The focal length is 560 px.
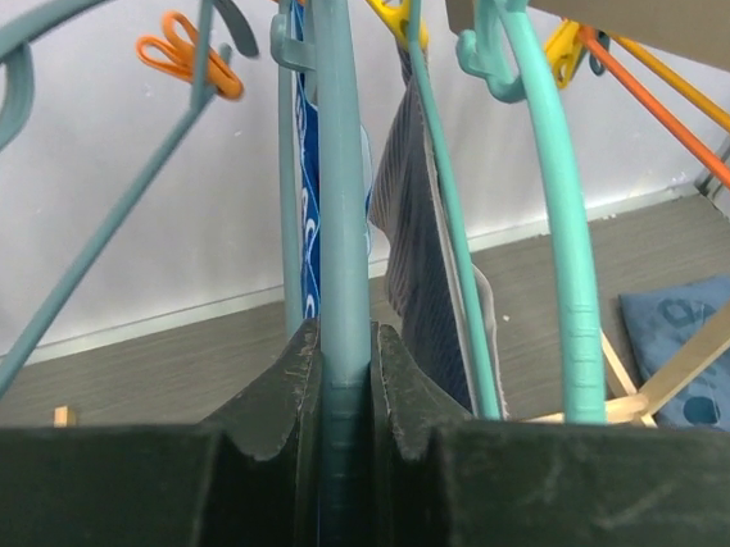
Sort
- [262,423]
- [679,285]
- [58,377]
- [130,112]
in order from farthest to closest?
[679,285] > [58,377] > [130,112] > [262,423]

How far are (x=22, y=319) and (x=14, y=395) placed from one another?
0.08m

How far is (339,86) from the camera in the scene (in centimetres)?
13.9

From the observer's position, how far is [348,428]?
109 millimetres

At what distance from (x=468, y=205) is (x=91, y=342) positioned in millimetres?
489

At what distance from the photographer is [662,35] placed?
0.702ft

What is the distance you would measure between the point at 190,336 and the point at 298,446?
0.61 m

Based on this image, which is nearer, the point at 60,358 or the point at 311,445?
the point at 311,445

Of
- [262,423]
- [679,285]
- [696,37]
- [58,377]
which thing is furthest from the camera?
[679,285]

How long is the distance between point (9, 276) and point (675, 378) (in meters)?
0.66

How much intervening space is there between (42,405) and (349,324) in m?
0.59

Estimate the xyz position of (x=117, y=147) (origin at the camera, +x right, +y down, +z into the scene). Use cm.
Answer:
(-21.7, -11.0, 47.9)

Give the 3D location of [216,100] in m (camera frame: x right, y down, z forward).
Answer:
(-0.130, -0.151, 0.480)

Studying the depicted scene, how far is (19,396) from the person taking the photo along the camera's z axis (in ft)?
1.93

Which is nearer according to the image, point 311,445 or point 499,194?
point 311,445

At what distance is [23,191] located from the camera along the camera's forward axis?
479mm

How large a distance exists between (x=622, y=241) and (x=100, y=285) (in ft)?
2.21

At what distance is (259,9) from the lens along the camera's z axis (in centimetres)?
44.1

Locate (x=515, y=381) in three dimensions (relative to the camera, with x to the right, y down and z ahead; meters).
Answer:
(0.170, 0.122, 0.635)

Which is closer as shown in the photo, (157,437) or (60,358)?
(157,437)

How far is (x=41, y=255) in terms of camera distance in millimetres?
537

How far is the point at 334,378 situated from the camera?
115 mm

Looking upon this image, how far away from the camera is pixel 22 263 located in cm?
53.6
